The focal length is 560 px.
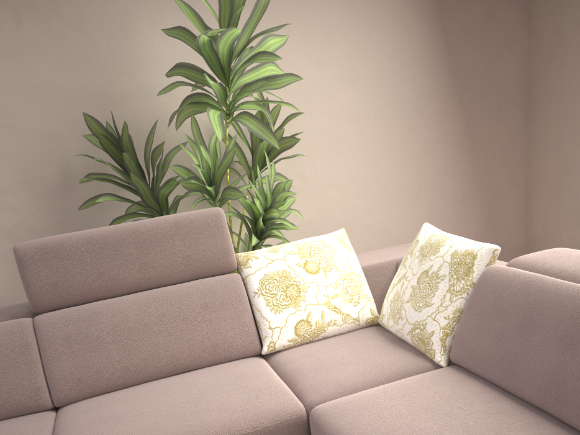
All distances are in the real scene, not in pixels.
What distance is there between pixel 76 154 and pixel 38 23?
56cm

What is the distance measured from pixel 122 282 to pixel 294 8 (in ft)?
5.98

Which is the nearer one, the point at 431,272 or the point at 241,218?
the point at 431,272

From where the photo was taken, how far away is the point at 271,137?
2481 mm

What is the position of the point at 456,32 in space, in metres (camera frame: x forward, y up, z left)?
(3.57, 1.03, -0.96)

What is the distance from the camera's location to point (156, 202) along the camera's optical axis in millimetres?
2715

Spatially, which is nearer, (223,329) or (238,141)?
(223,329)

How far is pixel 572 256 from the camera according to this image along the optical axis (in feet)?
5.71

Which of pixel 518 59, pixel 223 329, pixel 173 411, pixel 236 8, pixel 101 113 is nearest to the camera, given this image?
pixel 173 411

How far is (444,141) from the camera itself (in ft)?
11.9

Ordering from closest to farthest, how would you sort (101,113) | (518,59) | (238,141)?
(101,113), (238,141), (518,59)

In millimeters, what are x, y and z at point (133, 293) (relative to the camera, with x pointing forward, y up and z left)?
(2211, -292, 609)

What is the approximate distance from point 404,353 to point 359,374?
21cm

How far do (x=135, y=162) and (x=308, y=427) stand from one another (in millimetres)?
1499

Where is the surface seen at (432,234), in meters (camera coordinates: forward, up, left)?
(2.15, -0.06, -0.54)

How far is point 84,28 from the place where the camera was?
9.78 ft

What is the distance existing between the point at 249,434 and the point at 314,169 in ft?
6.52

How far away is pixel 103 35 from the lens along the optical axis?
9.87 feet

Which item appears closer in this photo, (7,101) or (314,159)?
(7,101)

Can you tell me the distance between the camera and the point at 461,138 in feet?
12.0

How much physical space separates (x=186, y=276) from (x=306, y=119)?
142 centimetres

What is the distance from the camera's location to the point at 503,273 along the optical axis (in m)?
1.74

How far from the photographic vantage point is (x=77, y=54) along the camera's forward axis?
2978 mm
